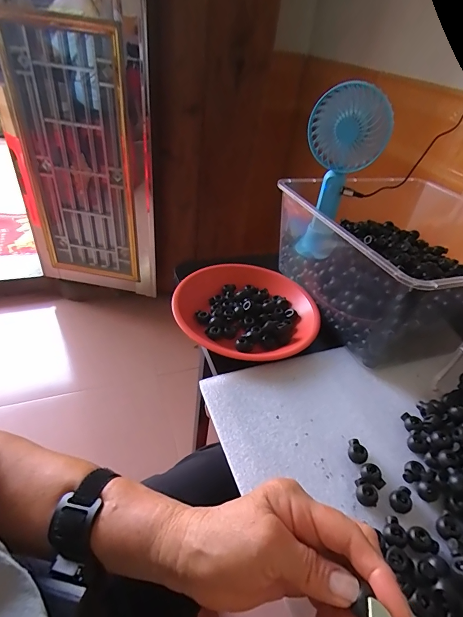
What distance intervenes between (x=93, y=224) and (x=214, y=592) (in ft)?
4.168

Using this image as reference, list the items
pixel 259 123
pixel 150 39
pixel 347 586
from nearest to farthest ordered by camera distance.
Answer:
1. pixel 347 586
2. pixel 150 39
3. pixel 259 123

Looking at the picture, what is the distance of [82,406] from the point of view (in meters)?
1.733

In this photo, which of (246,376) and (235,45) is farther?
(235,45)

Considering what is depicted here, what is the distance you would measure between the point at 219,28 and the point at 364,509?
1207 mm

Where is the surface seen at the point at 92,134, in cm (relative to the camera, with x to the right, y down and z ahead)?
(-47.5, -59.4, 118.8)

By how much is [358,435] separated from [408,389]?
0.103 m

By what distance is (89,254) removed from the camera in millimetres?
1393

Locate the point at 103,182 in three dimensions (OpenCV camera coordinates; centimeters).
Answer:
(-44.1, -43.6, 120.3)

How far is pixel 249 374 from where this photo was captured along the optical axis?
39.9cm

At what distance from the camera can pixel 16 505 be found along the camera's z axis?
0.885 ft

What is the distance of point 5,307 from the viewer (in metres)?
1.485

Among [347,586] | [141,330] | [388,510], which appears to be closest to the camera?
[347,586]

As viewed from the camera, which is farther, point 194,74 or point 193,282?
point 194,74

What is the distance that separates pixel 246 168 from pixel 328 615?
1.376 metres

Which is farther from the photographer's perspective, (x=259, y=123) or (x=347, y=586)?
(x=259, y=123)

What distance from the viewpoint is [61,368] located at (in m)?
1.695

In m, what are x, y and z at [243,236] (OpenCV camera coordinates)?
(0.056, -0.341, 1.648)

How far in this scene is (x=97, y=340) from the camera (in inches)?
65.44

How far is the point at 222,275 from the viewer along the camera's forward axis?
52.3 cm

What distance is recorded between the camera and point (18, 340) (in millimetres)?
1573

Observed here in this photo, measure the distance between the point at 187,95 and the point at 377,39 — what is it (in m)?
0.618

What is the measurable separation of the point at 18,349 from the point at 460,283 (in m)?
1.752
